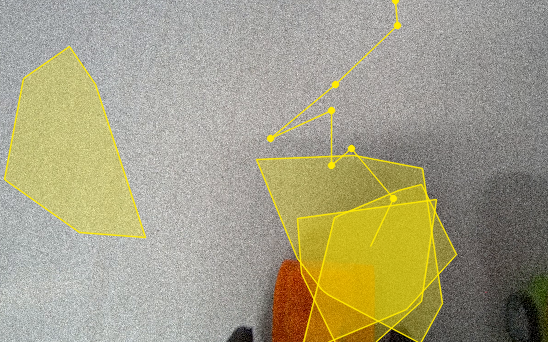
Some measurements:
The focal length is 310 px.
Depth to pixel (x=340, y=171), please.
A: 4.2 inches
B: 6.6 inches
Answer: A
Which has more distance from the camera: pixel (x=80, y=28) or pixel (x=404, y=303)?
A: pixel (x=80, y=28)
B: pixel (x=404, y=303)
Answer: A
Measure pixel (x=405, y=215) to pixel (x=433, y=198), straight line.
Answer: 0.4 inches.
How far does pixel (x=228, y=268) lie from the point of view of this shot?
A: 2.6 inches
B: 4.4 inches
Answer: B
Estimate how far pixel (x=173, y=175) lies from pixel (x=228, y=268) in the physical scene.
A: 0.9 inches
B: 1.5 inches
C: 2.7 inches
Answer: B
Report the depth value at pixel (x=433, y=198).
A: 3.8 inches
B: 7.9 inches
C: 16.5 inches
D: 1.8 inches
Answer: A
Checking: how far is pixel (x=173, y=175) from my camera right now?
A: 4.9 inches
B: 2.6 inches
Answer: A
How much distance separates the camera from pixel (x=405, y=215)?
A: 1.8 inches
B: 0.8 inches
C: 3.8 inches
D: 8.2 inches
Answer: C
